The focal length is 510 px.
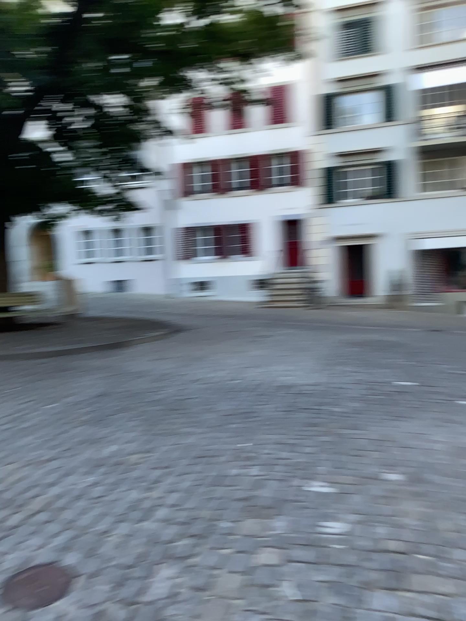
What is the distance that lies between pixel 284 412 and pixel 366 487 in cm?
161

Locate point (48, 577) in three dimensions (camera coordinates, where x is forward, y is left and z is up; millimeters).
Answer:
(2197, 784, -1170)

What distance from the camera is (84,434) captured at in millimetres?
4070

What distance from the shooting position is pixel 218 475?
3217mm

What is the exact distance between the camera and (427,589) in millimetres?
2080

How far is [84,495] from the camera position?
298 centimetres

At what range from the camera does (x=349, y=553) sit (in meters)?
2.33

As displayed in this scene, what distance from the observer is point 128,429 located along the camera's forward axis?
13.7ft

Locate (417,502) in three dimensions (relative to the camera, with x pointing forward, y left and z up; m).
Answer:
(2.83, -1.02, -1.09)

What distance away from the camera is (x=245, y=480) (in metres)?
3.14

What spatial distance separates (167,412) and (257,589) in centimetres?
266

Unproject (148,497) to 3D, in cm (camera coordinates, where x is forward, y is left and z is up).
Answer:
(293, 48, -110)

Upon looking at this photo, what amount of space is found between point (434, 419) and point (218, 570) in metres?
2.76

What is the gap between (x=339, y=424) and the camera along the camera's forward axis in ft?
13.8

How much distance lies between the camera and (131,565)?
227 cm
